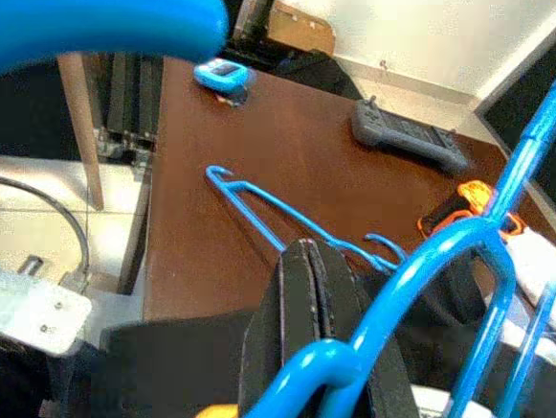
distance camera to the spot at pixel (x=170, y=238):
349mm
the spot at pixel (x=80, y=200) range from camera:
1171mm
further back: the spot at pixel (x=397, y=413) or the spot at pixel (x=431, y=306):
the spot at pixel (x=431, y=306)
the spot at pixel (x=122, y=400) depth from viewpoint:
227mm
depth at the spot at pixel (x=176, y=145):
430mm
